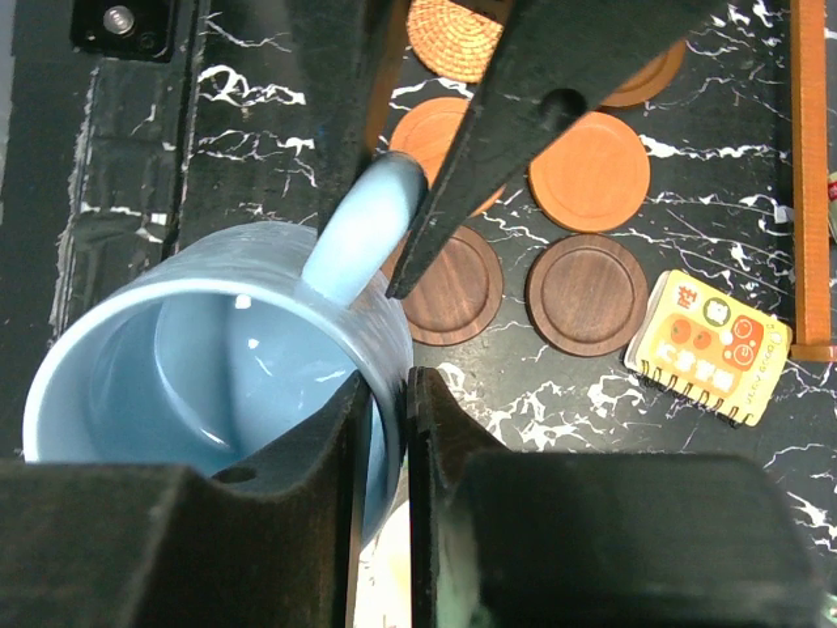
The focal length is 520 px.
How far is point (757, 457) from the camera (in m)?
0.379
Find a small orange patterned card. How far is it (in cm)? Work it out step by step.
Pixel: (706, 343)
Edge pixels: (645, 315), (777, 381)
Span in pixels = √((777 - 645)² + (381 - 315)²) = 148 px
True span ≈ 10.9 cm
Depth = focal length · true span / span in pixels = 520 · 10.9 / 148 = 38.3 cm
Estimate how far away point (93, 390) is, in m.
0.142
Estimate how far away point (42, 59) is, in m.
0.368
